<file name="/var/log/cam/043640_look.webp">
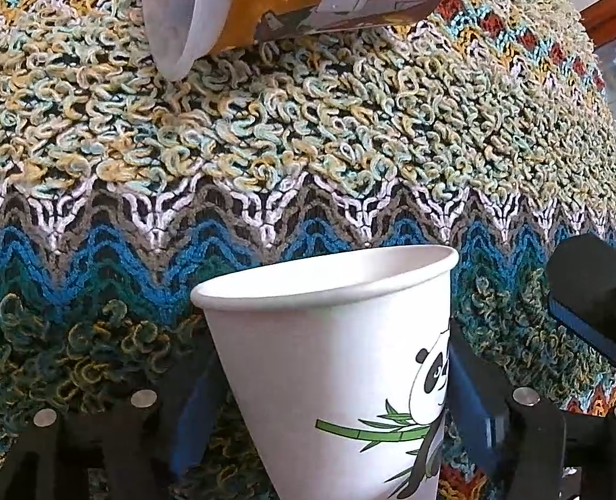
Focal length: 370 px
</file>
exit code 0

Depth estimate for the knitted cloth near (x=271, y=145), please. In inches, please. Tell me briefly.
5.3 inches.

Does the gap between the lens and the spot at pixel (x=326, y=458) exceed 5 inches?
no

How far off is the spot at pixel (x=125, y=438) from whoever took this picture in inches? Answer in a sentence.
I'd estimate 2.6 inches.

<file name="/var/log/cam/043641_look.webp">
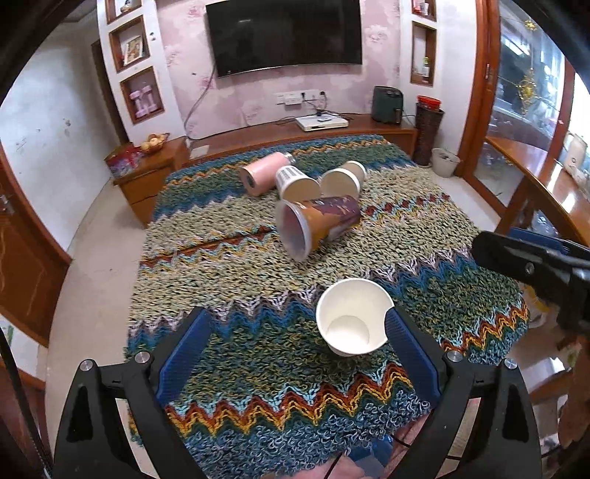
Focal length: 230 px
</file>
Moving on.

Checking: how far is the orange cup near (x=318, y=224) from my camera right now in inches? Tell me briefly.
11.7 inches or so.

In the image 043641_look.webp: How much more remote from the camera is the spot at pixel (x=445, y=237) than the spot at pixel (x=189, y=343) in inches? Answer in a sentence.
That's about 10.2 inches.

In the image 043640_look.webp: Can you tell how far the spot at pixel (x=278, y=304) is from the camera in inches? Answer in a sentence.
The depth is 2.8 inches.

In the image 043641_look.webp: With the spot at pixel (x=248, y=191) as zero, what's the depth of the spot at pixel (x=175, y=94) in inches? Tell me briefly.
by 29.7 inches

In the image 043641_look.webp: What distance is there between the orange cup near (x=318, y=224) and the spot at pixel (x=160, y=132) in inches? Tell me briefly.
About 65.4 inches apart.

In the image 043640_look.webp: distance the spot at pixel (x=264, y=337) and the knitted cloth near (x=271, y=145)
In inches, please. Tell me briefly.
Around 3.3 inches, point to point.

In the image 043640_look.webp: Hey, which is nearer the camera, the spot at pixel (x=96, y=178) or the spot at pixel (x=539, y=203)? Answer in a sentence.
The spot at pixel (x=96, y=178) is the nearer one.

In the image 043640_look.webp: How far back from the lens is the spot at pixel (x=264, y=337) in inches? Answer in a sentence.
It's 3.0 inches away.

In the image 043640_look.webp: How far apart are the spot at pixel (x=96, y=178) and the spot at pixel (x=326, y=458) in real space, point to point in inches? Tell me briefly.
4.6 inches or so.

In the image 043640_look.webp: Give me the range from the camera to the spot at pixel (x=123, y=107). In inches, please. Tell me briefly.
Approximately 4.7 inches.

